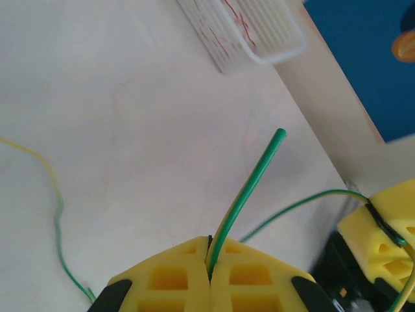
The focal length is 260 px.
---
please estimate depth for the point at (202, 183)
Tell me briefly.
I'd say 42.6 cm.
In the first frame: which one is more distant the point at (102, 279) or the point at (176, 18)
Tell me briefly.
The point at (176, 18), I'd say.
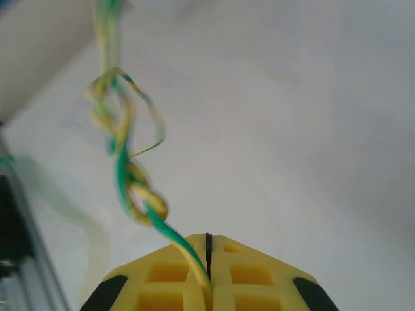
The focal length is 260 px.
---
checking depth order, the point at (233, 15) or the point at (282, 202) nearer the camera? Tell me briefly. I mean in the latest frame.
The point at (282, 202), by the look of it.
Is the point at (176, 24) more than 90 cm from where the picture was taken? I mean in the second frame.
no
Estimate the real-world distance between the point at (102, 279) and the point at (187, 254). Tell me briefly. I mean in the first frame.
Just about 27.5 cm.
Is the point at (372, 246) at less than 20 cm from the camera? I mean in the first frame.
yes
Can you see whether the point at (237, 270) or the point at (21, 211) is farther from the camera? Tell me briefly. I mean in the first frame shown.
The point at (21, 211) lies farther out.
